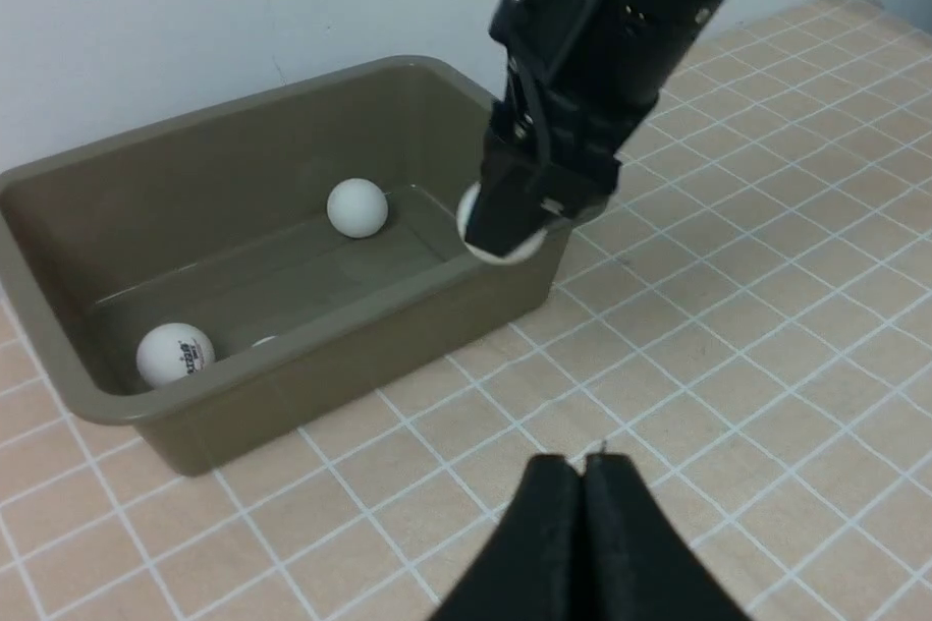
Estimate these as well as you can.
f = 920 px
The white table tennis ball near <359, 204> has a width of 4.0 centimeters.
The distance from the camera to the white table tennis ball near <359, 204> is 62.3 centimeters.
